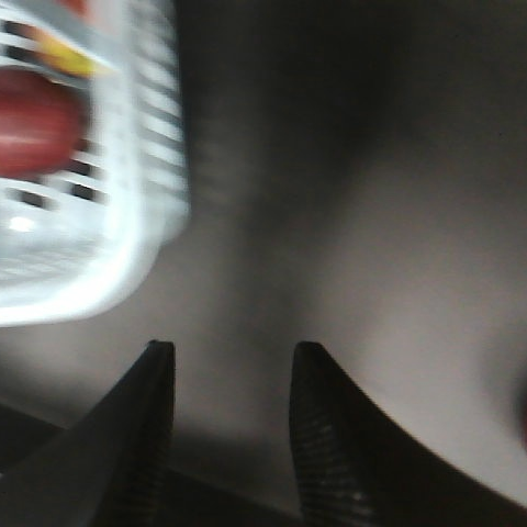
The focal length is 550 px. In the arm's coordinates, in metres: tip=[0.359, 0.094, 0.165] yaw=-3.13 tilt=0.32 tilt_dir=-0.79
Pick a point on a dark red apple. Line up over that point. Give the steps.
Dark red apple: pixel (18, 120)
Spot straight below the gripper: (317, 241)
Error right in the image ≈ -0.184 m
Error up in the image ≈ 0.075 m
Image right, in the arm's axes = (cos(yaw), sin(yaw)) = (cos(-3.13), sin(-3.13)) = (-1.000, -0.012)
Image up, in the arm's axes = (-sin(yaw), cos(yaw)) = (0.012, -1.000)
Move = error right × image right + error up × image up = -0.184 × (-1.000, -0.012) + 0.075 × (0.012, -1.000) = (0.185, -0.073) m
Goal = tip + move = (0.359, 0.094) + (0.185, -0.073) = (0.544, 0.021) m
Distance to move = √(0.185² + (-0.073)²) = 0.199 m
Lined up to begin with (within 0.02 m)? 0.199 ≥ 0.02, so no
